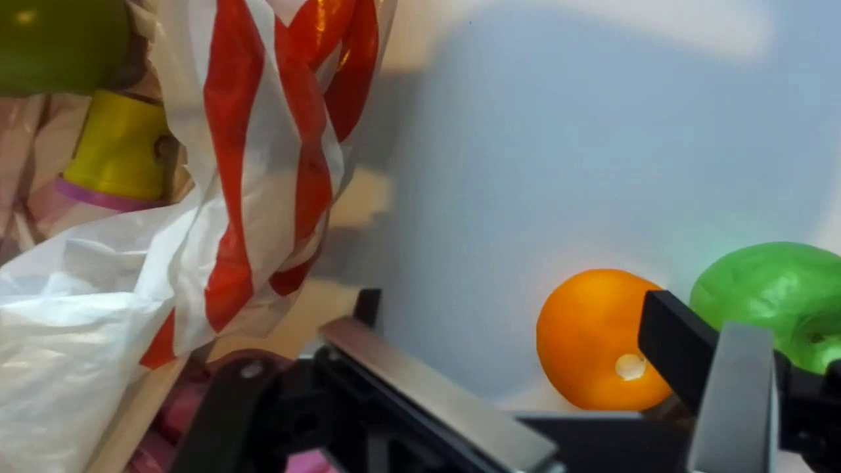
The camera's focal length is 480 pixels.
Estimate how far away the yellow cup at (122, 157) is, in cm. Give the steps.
Physical size ≈ 5.8 cm
Edges: (111, 208), (137, 98)
Apparent size = √((137 - 111)² + (208 - 98)²) = 113 px
Distance from the camera = focal length · physical size / apparent size = 480 · 5.8 / 113 = 24.6 cm
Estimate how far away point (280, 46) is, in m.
0.177
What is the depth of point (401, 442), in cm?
9.4
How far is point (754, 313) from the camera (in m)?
0.236
